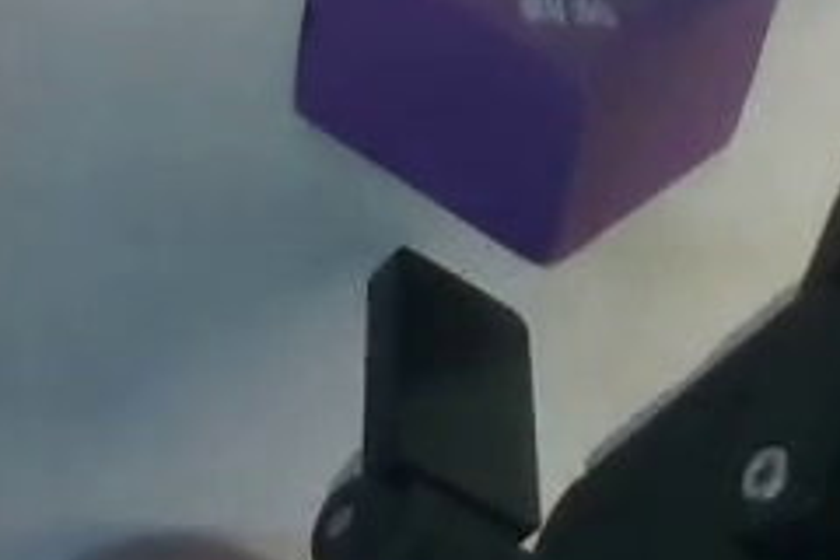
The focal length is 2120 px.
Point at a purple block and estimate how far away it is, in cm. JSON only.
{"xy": [537, 82], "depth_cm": 23.8}
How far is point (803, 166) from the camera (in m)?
0.283
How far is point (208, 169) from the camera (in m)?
0.278
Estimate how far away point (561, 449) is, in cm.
31.7
